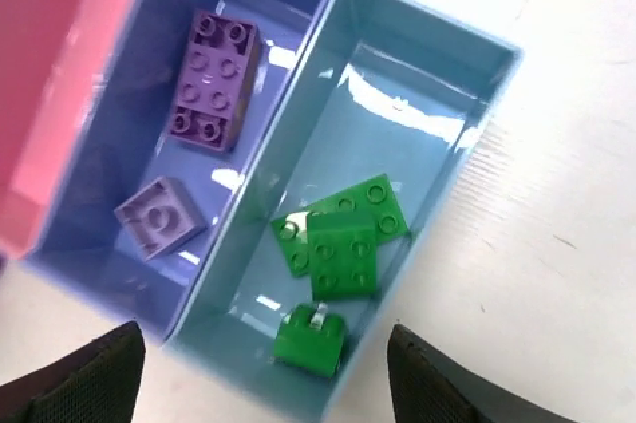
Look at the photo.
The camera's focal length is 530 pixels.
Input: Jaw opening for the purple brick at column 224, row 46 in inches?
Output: 1.4 in
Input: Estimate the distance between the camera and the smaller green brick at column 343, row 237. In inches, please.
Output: 9.4 in
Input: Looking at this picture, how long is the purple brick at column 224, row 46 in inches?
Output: 2.4 in
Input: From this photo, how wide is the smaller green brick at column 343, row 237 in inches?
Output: 1.2 in
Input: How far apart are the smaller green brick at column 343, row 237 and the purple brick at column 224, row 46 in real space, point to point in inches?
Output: 4.5 in
